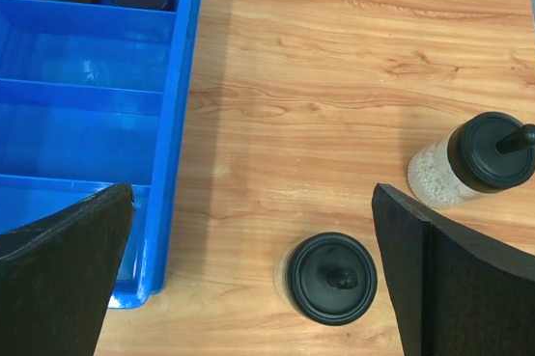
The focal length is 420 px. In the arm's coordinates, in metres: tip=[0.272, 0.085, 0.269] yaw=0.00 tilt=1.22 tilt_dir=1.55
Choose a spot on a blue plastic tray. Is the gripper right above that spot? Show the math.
Blue plastic tray: at (50, 108)
Where the gripper would land: (244, 253)
Error right in the picture ≈ -0.195 m
Error up in the picture ≈ 0.136 m
Picture right, in the arm's axes = (cos(yaw), sin(yaw)) = (cos(0.00), sin(0.00)) = (1.000, 0.000)
Picture up, in the arm's axes = (-sin(yaw), cos(yaw)) = (0.000, 1.000)
Move = error right · picture right + error up · picture up = -0.195 · (1.000, 0.000) + 0.136 · (0.000, 1.000) = (-0.195, 0.136) m
Target = tip + move = (0.272, 0.085) + (-0.195, 0.136) = (0.077, 0.221) m
Length of the move = √((-0.195)² + 0.136²) = 0.238 m
Lined up (within 0.02 m)? 0.238 ≥ 0.02, so no
